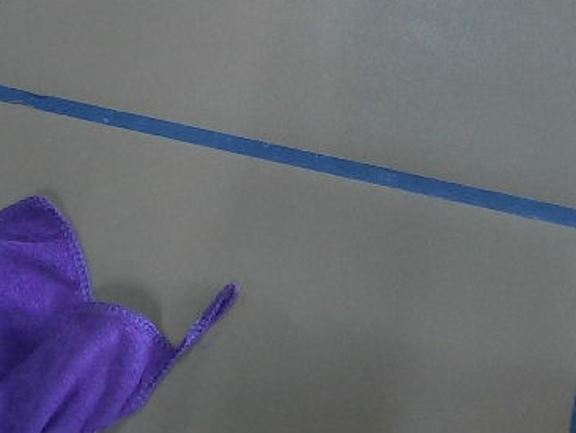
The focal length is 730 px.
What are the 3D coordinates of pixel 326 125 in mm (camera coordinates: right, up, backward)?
(22, 52, -408)

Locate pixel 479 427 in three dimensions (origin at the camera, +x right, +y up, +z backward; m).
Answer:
(0.096, -0.106, -0.375)

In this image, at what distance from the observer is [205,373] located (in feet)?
1.290

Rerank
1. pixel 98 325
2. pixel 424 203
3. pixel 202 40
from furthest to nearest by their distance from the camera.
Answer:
pixel 202 40 > pixel 424 203 > pixel 98 325

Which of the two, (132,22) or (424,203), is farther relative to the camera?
(132,22)

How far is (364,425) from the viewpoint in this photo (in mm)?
381

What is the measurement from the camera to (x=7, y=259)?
1.306 feet

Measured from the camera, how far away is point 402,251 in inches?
15.46

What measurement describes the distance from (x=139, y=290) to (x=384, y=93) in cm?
17.5

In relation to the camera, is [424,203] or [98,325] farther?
[424,203]

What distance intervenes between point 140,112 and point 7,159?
0.084 m

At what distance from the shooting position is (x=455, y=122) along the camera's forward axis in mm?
401

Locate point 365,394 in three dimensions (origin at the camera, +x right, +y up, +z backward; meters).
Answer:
(0.040, -0.091, -0.383)

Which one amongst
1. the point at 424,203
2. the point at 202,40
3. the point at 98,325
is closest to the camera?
the point at 98,325

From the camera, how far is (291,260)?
398mm

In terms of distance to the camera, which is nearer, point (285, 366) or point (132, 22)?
point (285, 366)

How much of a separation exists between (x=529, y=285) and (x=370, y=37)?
162 millimetres

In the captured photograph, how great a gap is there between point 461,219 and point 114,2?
0.242 metres

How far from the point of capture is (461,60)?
406mm

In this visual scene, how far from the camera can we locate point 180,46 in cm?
42.5

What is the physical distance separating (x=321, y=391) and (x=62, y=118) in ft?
0.706

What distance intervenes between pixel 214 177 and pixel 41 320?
0.122 metres

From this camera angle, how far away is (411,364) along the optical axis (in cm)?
38.3
